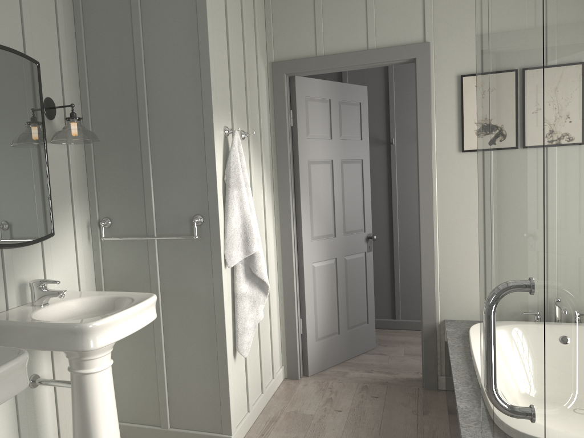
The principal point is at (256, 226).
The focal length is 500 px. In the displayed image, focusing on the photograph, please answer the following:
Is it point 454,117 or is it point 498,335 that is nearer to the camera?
point 498,335

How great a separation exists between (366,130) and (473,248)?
51.5 inches

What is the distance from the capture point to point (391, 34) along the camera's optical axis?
3.15 m

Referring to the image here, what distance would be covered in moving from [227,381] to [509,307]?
1833 mm

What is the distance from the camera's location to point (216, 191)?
2515 mm

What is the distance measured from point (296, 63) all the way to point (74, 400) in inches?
94.7

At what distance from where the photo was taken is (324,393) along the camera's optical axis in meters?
3.29

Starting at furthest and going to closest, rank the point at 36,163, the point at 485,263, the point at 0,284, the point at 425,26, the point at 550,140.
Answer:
the point at 425,26
the point at 36,163
the point at 0,284
the point at 485,263
the point at 550,140

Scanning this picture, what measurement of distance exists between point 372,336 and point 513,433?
10.3 feet

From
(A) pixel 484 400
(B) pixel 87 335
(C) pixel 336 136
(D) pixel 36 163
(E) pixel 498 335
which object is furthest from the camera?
(C) pixel 336 136

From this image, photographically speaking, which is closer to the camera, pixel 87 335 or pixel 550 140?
pixel 550 140

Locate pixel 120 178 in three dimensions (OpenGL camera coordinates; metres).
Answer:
(-0.73, 0.26, -2.69)

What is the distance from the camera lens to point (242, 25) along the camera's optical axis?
2.94 meters

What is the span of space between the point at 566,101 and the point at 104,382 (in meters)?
2.06

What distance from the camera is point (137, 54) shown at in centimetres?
257

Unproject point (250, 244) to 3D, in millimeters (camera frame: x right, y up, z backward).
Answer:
(-31, -90, -2607)

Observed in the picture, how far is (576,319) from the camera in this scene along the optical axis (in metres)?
0.56

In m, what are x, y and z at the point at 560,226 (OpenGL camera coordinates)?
(0.37, 0.00, -0.62)

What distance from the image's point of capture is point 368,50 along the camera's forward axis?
3183 mm

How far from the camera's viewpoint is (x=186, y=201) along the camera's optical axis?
101 inches

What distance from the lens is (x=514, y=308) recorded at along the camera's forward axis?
95 centimetres

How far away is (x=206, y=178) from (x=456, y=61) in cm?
173

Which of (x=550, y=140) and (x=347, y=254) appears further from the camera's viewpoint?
(x=347, y=254)
